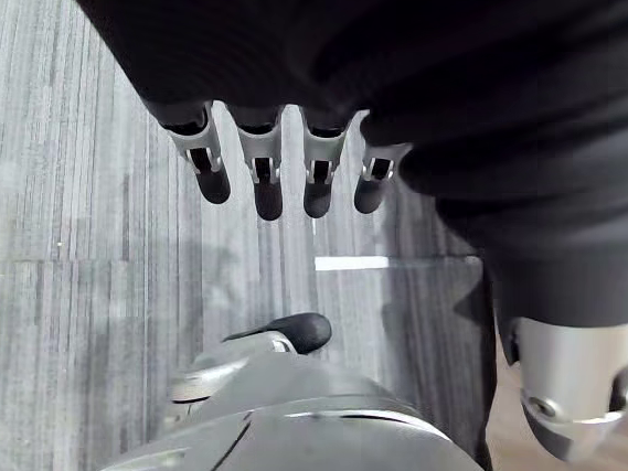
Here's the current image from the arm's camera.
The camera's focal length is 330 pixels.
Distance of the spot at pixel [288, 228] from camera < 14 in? no
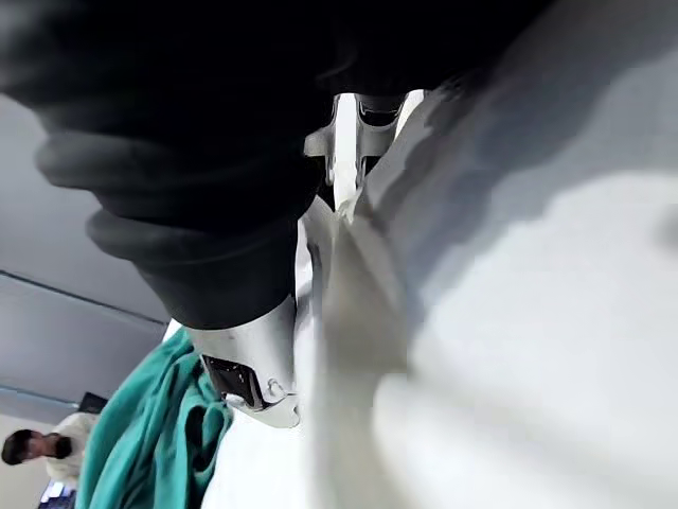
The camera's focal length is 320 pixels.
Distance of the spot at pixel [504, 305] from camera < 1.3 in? no
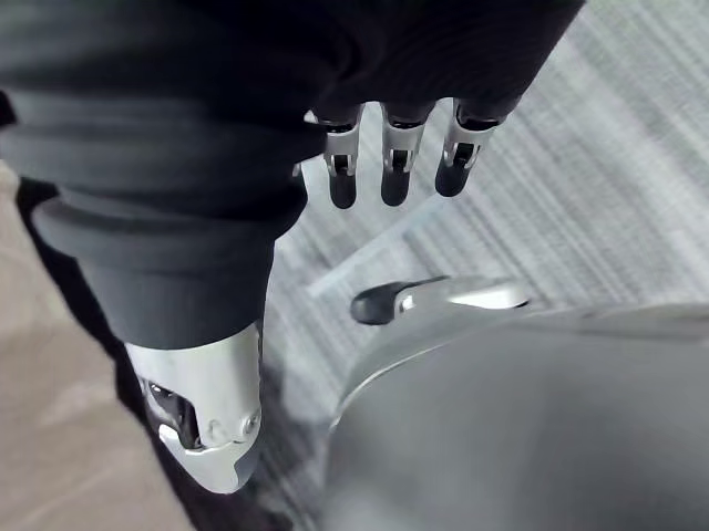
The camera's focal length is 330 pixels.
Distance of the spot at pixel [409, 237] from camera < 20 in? no
